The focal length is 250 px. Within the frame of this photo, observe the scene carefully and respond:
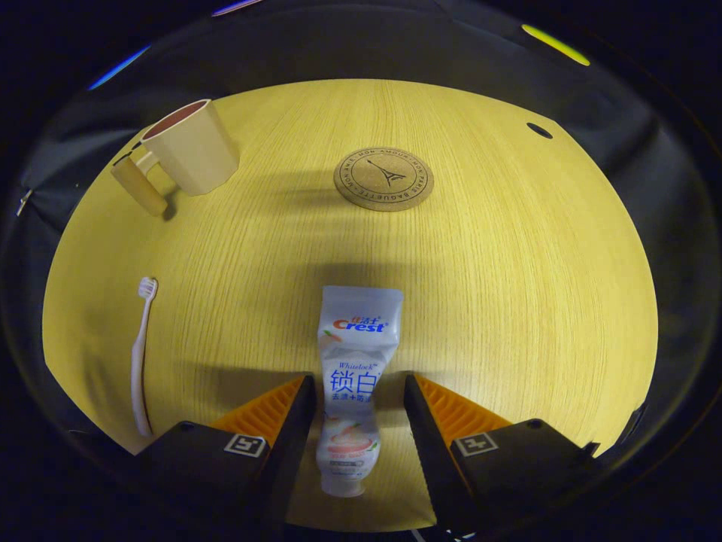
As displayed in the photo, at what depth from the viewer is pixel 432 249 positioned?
7.15 inches

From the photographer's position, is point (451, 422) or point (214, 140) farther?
point (214, 140)

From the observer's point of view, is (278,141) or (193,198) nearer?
(193,198)

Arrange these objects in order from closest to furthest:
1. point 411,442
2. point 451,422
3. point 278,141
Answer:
point 451,422 < point 411,442 < point 278,141

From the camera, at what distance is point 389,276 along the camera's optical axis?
0.173m

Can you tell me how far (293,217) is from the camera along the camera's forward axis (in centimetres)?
19.4

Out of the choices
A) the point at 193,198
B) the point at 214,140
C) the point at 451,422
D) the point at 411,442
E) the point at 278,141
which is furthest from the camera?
the point at 278,141

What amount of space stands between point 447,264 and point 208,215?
0.223 meters

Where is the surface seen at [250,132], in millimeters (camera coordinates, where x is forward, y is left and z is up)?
(256, 150, 218)

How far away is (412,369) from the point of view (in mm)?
146

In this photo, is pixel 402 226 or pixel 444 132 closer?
pixel 402 226

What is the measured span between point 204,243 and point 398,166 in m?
0.203

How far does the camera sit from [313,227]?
19.0 centimetres

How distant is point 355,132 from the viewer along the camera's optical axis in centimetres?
24.7

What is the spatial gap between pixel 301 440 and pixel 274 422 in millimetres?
24

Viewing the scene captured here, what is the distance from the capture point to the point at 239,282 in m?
0.171

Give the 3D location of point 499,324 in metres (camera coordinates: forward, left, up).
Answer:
(0.156, -0.104, -0.044)

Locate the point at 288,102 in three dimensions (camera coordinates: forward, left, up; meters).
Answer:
(0.294, 0.118, 0.319)

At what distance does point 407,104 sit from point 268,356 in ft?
1.345

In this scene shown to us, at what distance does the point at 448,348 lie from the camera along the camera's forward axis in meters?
0.151

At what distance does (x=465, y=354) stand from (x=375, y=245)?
4.42 inches

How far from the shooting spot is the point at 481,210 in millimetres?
198

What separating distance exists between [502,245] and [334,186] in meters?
0.161
